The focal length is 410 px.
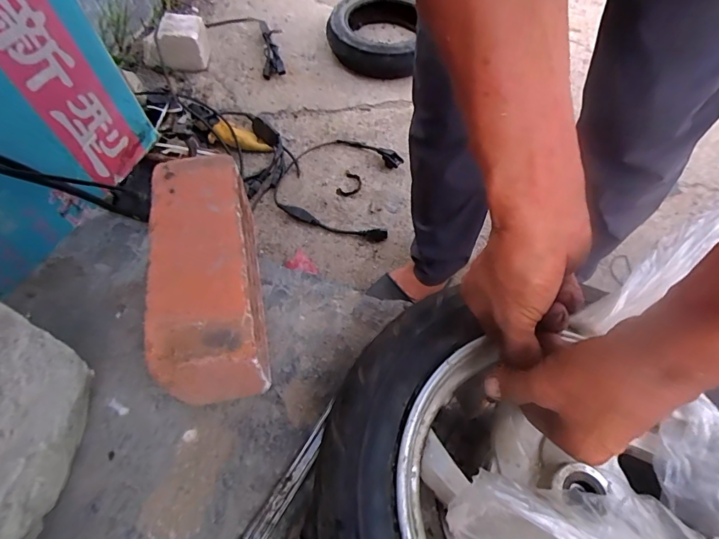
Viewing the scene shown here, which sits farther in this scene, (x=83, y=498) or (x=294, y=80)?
(x=294, y=80)

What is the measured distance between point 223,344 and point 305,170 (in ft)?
2.745

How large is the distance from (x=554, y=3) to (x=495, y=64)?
0.144 ft

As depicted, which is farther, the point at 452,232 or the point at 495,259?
the point at 452,232

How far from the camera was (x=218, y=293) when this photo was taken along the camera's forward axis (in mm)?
355

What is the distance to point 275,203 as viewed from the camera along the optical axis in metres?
1.038

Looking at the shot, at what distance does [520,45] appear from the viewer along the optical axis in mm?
238

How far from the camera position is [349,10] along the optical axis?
1332mm

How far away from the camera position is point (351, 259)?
955 millimetres

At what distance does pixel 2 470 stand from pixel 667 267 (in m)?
0.531

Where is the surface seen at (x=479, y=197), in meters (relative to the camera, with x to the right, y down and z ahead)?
(0.203, -0.122, 0.701)

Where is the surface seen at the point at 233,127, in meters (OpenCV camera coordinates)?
(-0.344, -0.389, 1.131)

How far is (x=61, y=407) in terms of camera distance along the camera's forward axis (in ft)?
1.124

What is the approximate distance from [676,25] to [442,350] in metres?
0.401

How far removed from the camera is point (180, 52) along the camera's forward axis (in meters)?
1.181

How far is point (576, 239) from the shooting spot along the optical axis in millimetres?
272

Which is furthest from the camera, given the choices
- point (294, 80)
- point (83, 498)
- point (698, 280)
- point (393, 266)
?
point (294, 80)

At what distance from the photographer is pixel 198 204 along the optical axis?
40.6cm

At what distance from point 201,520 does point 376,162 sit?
0.914 metres

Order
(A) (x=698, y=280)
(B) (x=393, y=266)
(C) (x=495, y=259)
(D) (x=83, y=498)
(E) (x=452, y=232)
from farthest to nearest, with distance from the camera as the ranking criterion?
(B) (x=393, y=266), (E) (x=452, y=232), (D) (x=83, y=498), (C) (x=495, y=259), (A) (x=698, y=280)

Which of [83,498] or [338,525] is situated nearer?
[338,525]

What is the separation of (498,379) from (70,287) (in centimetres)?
47.2

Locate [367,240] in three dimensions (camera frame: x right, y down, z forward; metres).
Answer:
(0.019, -0.070, 0.981)
